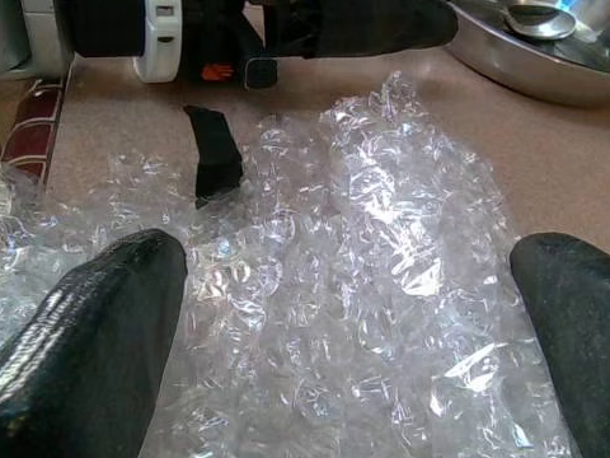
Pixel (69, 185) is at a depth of 15.9 centimeters.
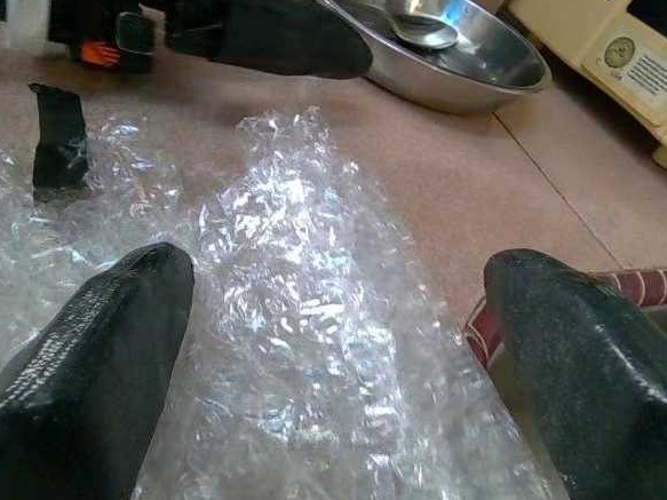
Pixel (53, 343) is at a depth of 5.9 centimeters.
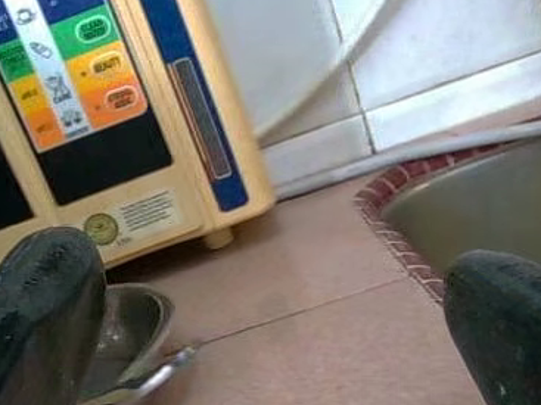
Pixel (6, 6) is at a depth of 31.4 centimeters.
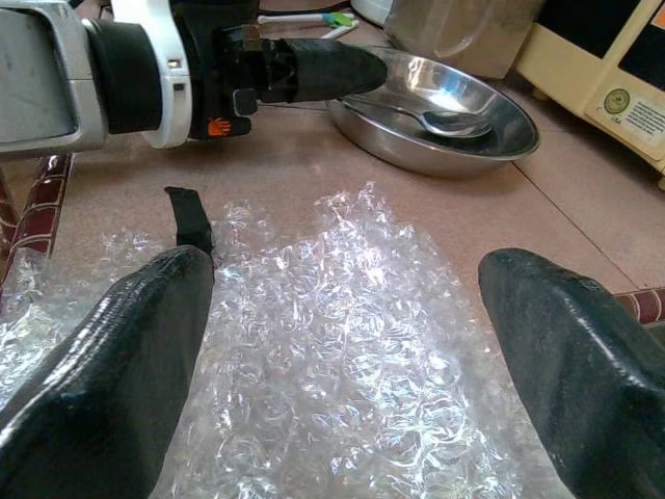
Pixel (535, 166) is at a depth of 31.5 centimeters.
